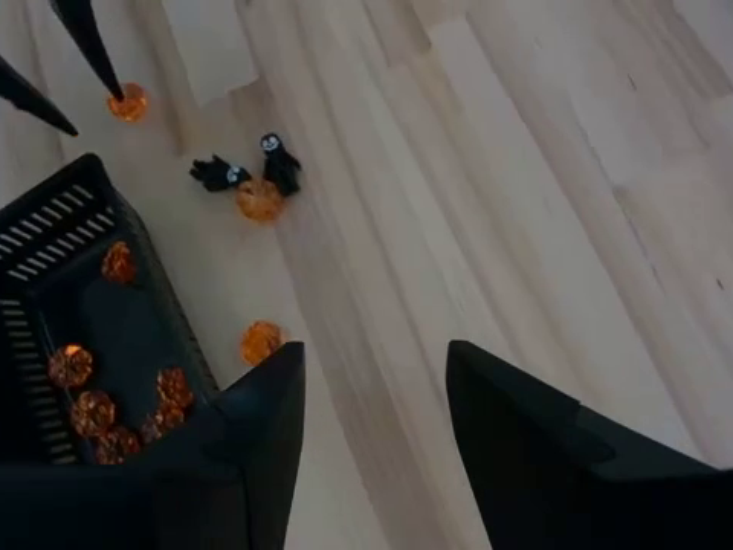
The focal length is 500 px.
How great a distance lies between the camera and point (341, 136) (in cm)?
27.7

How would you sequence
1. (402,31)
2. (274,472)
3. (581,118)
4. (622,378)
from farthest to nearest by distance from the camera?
(402,31), (581,118), (622,378), (274,472)

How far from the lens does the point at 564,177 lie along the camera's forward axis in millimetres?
256

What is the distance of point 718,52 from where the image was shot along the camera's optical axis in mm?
260

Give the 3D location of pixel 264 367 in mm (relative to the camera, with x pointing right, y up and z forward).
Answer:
(-19, -17, 89)

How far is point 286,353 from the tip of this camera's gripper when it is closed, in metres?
0.022

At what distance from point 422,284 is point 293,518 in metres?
0.131

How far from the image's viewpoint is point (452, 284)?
0.826ft

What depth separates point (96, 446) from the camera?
0.250 meters

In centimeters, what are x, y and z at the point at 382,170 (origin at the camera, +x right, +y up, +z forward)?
(0.8, 5.6, 27.0)

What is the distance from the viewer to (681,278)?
23.9 centimetres

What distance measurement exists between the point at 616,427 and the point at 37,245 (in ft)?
0.942

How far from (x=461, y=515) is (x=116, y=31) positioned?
1.159 ft

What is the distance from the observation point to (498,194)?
0.849 feet

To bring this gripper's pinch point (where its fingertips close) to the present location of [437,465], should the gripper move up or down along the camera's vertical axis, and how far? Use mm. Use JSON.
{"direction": "down", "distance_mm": 70}

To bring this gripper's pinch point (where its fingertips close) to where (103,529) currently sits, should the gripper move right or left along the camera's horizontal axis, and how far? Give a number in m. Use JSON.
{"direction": "left", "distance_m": 0.021}

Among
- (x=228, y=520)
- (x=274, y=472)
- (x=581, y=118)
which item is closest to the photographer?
(x=228, y=520)

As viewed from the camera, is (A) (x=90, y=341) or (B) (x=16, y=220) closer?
(B) (x=16, y=220)

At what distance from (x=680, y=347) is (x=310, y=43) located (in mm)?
251

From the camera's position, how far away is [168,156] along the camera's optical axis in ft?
0.949

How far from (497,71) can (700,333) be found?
16.3 centimetres

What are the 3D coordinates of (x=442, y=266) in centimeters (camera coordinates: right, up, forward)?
(3.7, 0.4, 25.4)

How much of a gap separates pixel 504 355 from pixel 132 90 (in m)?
0.269

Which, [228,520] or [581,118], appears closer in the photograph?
[228,520]

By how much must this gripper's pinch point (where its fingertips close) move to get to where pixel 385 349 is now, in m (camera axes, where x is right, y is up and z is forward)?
(0.007, -0.017, 0.140)

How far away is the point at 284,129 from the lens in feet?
0.928

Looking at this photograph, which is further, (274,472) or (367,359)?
(367,359)
